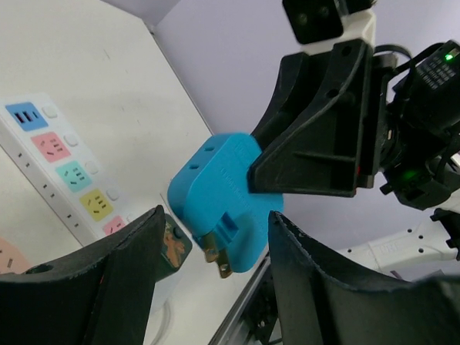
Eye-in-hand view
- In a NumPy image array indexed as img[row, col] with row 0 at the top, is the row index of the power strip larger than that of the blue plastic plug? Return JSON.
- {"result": "no"}
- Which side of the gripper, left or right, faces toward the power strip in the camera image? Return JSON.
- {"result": "left"}
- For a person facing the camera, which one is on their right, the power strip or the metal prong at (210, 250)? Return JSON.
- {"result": "the power strip"}
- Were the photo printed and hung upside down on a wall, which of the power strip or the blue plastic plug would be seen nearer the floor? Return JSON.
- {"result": "the power strip"}
